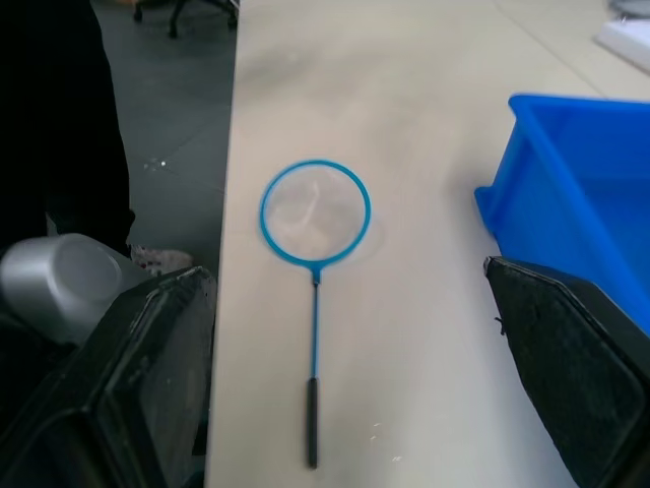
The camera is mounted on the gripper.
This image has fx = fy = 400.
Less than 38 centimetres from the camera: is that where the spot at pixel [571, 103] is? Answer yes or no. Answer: Yes.
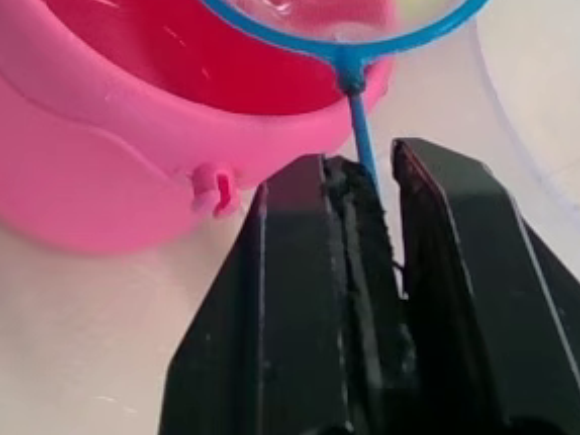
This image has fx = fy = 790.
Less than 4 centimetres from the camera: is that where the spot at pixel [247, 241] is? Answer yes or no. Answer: No.
